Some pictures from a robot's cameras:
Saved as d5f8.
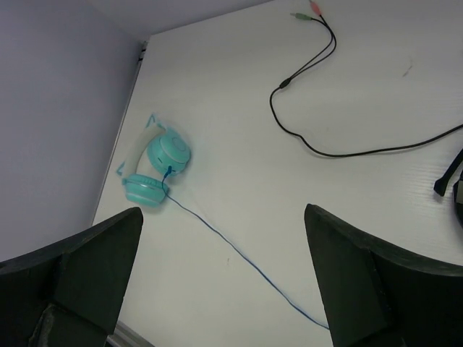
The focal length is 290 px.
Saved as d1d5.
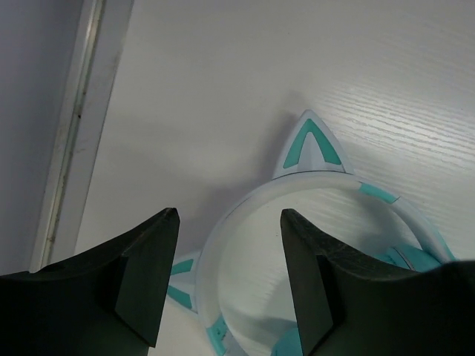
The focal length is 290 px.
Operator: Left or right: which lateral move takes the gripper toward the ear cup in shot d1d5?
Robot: right
